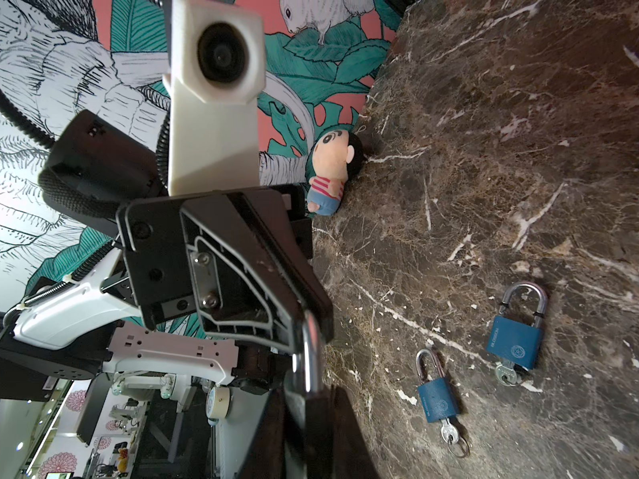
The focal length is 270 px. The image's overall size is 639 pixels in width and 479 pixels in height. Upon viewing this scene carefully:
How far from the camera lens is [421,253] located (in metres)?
0.390

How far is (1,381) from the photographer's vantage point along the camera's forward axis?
1.997 ft

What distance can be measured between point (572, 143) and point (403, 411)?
327 mm

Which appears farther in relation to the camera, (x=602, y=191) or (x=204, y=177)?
(x=602, y=191)

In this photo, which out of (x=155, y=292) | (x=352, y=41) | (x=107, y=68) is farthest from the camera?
(x=352, y=41)

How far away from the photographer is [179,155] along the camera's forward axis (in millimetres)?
128

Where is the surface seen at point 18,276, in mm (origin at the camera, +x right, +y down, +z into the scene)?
(-699, 78, 578)

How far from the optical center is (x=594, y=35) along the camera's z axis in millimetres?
295

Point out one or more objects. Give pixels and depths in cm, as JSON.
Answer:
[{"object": "key", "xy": [507, 375], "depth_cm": 25.7}]

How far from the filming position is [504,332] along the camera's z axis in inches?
10.39

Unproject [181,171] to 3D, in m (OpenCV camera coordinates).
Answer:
(-0.069, -0.032, 0.131)

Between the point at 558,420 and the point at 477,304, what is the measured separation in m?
0.109

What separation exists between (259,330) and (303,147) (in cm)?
66.1

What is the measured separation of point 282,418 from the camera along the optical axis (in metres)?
0.070

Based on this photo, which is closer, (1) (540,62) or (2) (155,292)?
(2) (155,292)

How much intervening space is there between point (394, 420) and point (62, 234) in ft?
2.492

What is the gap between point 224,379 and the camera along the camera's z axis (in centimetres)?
44.5

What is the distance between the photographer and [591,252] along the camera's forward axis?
242 mm
